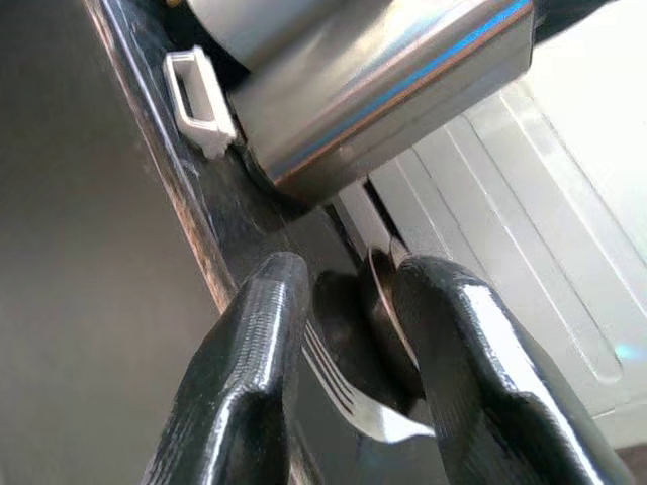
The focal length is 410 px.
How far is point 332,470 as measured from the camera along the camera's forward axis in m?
0.216

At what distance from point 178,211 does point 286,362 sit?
0.197 meters

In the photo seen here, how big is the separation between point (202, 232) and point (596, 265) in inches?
20.12

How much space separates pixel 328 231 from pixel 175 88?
213 millimetres

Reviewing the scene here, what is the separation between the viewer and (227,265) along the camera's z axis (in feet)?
0.764

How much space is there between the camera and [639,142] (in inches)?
19.95

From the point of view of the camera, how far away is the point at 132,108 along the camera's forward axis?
252 mm

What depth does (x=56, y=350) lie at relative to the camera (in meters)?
0.273

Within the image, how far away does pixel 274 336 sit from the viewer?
64 mm

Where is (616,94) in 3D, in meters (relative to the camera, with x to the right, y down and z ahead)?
(0.376, -0.194, 0.516)

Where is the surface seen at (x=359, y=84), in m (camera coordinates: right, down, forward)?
(0.026, -0.122, 0.307)

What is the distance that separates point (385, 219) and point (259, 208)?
1.107ft

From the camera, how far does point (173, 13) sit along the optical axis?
0.338m

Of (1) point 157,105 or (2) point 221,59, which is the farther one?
(2) point 221,59

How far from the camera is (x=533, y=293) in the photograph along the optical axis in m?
0.543

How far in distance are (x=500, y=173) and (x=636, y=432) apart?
36.6 cm

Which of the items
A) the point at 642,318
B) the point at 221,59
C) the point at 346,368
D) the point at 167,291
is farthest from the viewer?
the point at 642,318

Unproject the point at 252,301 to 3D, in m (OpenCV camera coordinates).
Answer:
(-0.013, 0.010, 0.070)

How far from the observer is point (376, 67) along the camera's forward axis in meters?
0.303

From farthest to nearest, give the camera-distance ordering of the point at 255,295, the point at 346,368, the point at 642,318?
the point at 642,318 > the point at 346,368 > the point at 255,295

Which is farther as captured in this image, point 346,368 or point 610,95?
point 610,95

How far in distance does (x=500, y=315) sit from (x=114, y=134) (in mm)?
264

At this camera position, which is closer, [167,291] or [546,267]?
[167,291]
